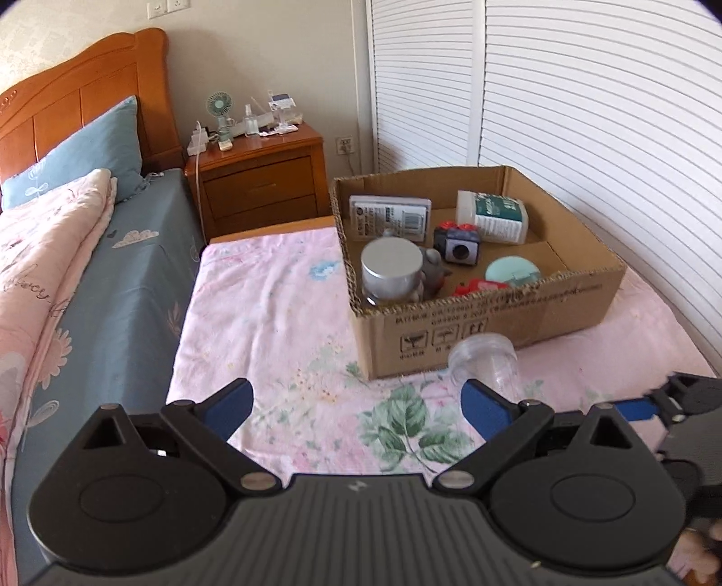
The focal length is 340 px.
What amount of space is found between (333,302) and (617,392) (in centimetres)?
29.2

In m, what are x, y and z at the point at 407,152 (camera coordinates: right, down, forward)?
(0.193, -0.573, 1.188)

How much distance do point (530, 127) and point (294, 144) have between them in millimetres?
734

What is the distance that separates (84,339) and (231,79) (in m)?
1.16

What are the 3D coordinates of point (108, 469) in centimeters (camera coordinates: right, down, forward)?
(-5.3, 3.6, 5.0)

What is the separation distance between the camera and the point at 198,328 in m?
0.32

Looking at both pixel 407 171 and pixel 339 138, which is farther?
pixel 339 138

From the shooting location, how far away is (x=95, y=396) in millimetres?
355

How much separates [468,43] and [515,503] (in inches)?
37.06

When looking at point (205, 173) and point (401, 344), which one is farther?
point (205, 173)

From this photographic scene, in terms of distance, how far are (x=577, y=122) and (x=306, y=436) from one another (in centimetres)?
65.4

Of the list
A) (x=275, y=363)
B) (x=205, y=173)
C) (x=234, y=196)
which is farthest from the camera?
(x=234, y=196)

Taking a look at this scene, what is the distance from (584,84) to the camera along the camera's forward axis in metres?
0.40

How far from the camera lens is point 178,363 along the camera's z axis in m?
0.29

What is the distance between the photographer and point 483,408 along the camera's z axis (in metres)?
0.11

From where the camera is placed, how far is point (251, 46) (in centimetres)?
101.4

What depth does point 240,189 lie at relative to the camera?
1.04m

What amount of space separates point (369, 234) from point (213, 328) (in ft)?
0.66

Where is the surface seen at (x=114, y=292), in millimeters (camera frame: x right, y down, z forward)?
(-467, -18, 527)

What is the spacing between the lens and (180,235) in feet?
2.73

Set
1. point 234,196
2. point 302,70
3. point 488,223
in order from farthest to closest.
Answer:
point 302,70
point 234,196
point 488,223

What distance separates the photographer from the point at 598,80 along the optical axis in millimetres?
364

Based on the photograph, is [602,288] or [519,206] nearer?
[602,288]
